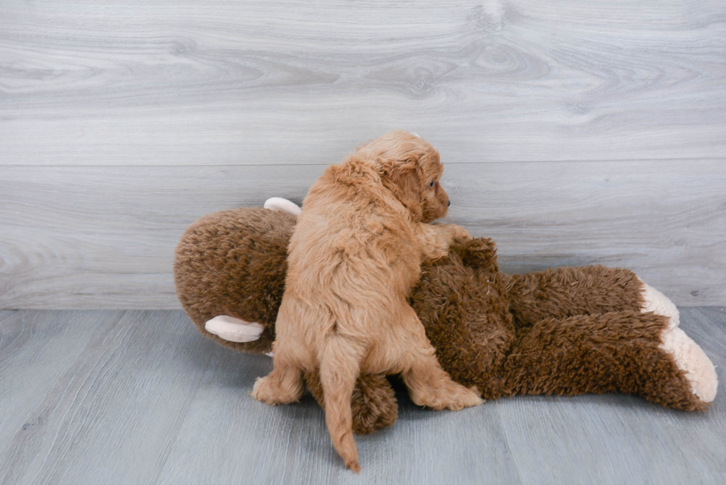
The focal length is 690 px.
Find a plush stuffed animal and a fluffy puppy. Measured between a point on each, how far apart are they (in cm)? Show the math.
Plush stuffed animal: pixel (459, 320), depth ≈ 75.2 cm
Fluffy puppy: pixel (364, 282), depth ≈ 68.7 cm
Difference in the image plane ≈ 11.4 cm
Depth difference = 75.2 - 68.7 = 6.5 cm
Straight-line distance = √(difference in the image plane² + depth difference²) = √(11.4² + 6.5²) = 13.1 cm
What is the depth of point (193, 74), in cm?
84.8
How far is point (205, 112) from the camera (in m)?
0.863
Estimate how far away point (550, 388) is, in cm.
75.5
